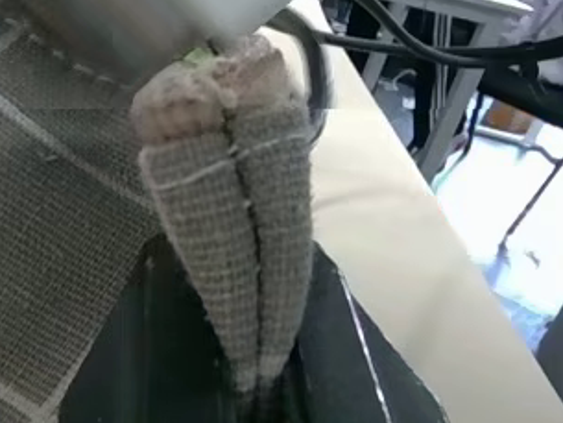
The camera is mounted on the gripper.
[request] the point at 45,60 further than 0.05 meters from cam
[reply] Yes.
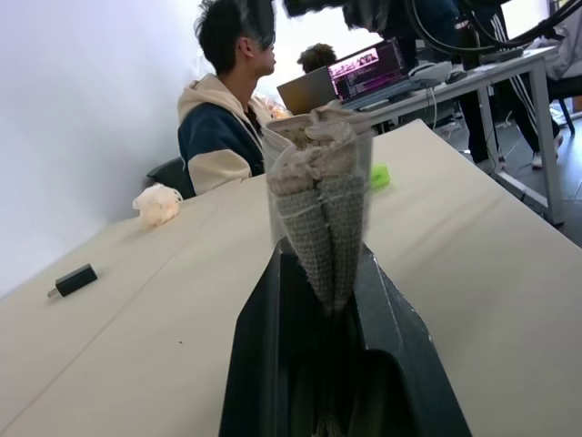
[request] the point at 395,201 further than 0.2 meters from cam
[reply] Yes.
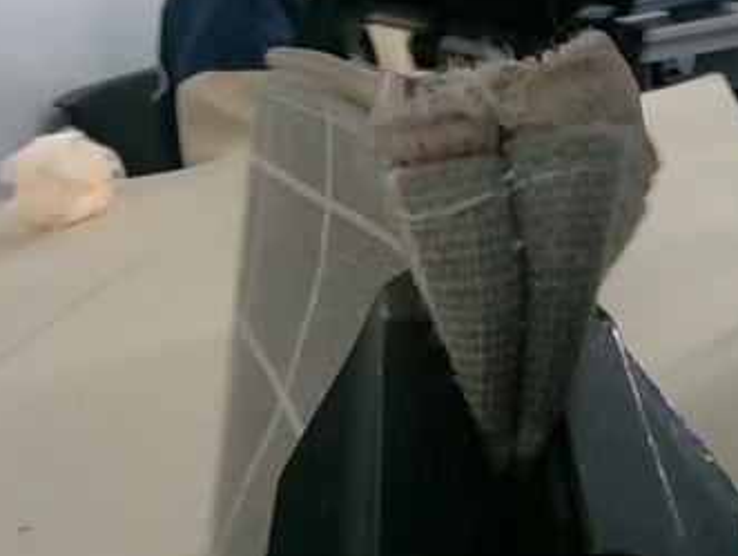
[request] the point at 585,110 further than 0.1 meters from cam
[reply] No.
